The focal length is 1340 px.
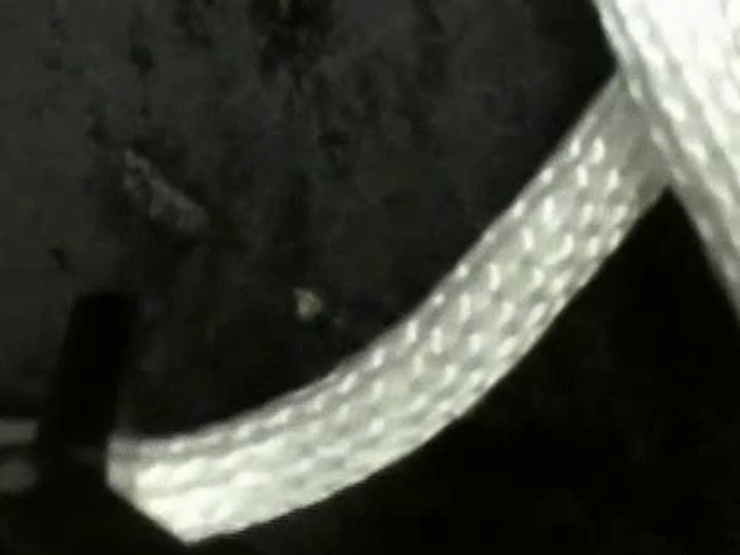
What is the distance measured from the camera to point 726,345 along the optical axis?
0.17 metres

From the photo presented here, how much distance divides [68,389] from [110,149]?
48 mm

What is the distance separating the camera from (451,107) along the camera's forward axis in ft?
0.56

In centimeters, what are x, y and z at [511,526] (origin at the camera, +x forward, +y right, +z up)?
(18.0, 1.8, -3.2)

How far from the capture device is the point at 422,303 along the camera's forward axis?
17.5 cm

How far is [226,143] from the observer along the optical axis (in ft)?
0.56

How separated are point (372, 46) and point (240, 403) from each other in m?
0.05

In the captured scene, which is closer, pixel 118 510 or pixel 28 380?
pixel 118 510

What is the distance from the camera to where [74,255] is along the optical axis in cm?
17.5

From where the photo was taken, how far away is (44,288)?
17.5 cm

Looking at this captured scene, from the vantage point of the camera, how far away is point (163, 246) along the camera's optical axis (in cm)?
17.4

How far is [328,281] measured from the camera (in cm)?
17.4

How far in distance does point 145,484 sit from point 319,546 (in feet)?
0.08

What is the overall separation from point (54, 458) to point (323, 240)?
0.202 feet

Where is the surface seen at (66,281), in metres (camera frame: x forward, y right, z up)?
(0.175, -0.040, -0.001)

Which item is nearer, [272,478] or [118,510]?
[118,510]

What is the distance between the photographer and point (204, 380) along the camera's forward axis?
6.98 inches

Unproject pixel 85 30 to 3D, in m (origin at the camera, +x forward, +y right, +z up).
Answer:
(0.169, -0.037, 0.032)

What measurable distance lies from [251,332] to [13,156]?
0.127 ft

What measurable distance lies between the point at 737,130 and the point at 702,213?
0.035 ft
